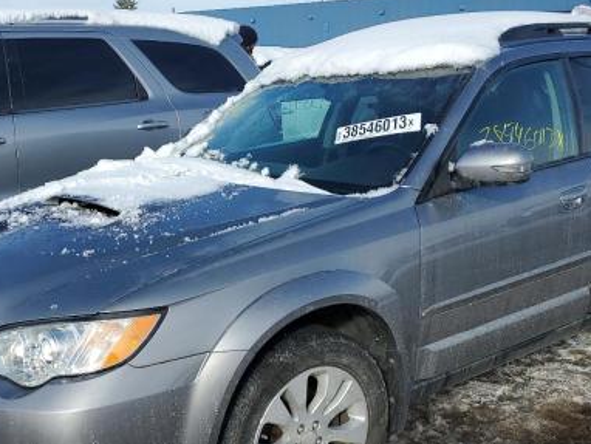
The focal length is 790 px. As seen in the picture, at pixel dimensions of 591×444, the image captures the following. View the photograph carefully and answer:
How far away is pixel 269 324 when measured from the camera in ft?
7.85

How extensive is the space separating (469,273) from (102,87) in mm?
3402

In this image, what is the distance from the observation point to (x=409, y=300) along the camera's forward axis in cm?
287

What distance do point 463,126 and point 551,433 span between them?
1462mm

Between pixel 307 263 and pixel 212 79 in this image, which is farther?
pixel 212 79

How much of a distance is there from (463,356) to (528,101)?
3.90ft

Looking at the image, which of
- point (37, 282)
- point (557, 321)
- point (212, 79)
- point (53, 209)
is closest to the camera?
point (37, 282)

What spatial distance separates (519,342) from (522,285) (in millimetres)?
282

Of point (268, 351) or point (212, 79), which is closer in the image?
point (268, 351)

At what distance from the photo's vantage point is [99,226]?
2750mm

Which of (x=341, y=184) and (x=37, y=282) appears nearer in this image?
(x=37, y=282)

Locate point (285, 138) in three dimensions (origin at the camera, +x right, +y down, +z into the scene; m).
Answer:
(-0.05, -0.38, 3.62)

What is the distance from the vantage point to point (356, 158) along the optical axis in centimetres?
319

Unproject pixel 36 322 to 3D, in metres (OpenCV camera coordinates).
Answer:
(-0.74, 0.29, 2.21)

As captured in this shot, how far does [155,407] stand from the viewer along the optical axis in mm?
2202

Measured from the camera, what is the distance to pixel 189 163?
359 centimetres

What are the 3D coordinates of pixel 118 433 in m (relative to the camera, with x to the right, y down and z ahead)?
(-0.50, 0.60, 2.16)

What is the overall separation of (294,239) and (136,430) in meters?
0.81

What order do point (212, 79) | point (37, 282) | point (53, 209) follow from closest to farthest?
point (37, 282), point (53, 209), point (212, 79)

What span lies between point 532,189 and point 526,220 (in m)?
0.15

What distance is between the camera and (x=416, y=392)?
3031mm

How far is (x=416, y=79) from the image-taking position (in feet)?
11.2

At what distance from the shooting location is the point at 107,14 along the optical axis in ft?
19.2
